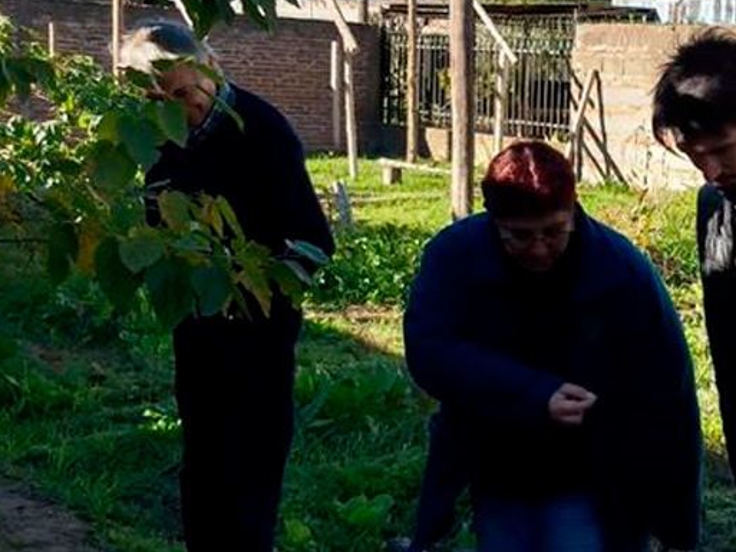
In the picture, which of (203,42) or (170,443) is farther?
(170,443)

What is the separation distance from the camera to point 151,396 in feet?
21.4

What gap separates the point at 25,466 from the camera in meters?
5.52

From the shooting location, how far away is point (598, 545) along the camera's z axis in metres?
2.91

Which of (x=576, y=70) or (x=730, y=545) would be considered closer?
(x=730, y=545)

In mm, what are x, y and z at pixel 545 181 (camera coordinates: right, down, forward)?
(328, -175, 2652)

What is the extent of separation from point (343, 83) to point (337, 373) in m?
12.2

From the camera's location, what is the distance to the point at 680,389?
2.84 m

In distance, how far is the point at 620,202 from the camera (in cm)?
1317

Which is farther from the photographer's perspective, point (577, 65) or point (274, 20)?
point (577, 65)

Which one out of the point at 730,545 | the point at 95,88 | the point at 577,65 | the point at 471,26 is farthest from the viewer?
the point at 577,65

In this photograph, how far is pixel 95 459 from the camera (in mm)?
5534

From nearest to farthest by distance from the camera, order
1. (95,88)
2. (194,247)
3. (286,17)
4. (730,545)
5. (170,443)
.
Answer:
1. (194,247)
2. (730,545)
3. (170,443)
4. (95,88)
5. (286,17)

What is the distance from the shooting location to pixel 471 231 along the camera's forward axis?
9.53 feet

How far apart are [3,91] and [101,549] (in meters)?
2.75

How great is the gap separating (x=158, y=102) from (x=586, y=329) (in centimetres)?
110

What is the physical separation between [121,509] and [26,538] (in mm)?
362

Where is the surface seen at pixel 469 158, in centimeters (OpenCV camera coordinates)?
(70, -81, 994)

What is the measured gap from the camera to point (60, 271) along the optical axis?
1.98m

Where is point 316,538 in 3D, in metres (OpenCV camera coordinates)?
(-0.16, 0.81, 4.52)

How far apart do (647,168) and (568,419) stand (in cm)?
1312

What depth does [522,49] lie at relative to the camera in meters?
17.8

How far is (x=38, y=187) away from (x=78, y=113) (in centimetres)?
595
